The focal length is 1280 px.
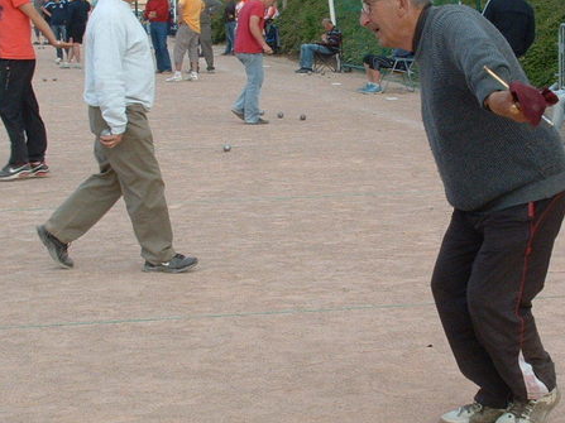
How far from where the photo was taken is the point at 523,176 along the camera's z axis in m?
4.57

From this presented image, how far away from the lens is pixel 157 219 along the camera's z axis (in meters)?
7.86

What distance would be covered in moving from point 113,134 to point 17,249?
5.70 ft

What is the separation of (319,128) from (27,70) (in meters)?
5.14

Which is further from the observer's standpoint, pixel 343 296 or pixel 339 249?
pixel 339 249

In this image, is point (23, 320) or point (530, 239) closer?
point (530, 239)

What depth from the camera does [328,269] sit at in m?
7.98

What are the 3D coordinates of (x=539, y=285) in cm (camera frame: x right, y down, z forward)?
(97, 28, 479)

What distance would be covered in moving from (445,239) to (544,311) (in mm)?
2013

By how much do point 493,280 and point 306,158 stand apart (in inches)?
344

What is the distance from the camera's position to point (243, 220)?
9.82 meters

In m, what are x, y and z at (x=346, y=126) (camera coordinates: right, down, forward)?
(0.83, -1.09, 16.45)

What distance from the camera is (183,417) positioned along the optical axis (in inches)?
208

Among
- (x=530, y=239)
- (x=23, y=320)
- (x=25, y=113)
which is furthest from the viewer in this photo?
(x=25, y=113)

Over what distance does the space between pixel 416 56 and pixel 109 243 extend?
15.6ft

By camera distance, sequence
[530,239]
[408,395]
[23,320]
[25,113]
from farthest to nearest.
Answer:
[25,113]
[23,320]
[408,395]
[530,239]

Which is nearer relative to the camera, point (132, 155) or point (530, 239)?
point (530, 239)

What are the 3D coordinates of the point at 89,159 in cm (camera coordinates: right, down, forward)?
(-200, -54, 1346)

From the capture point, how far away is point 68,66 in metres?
31.0

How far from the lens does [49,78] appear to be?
86.6 feet

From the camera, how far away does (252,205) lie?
1051 cm

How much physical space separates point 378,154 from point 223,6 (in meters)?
21.8

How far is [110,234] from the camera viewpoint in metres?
9.37
